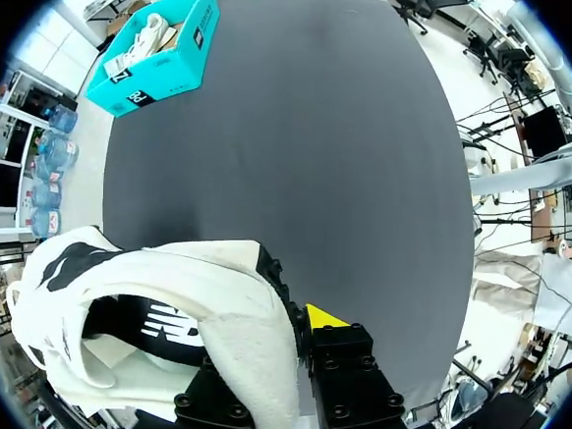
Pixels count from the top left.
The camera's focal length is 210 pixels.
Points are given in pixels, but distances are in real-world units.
**Question:** Can you measure pixel (163,218) to pixel (405,224)? Say it as you would aloud.
**Answer:** Fifty-one centimetres.

**Question:** I'd like the distance from the camera to pixel (366,260). Say it as you would aloud.
**Answer:** Thirty-nine centimetres.

**Question:** What is the distance between the camera and pixel (183,95)? Say it as you would aloud.
**Answer:** Forty centimetres.

**Question:** What distance is there between pixel (186,215) and pixel (398,319)? Say it as you would aloud.
**Answer:** Fifty-two centimetres.

**Question:** If I'm looking through this camera, how far away is pixel (438,170)? Say it as you would aloud.
**Answer:** Forty centimetres.

**Question:** How far back from the lens is pixel (405,224)? Say it as you would aloud.
**Answer:** Thirty-nine centimetres.

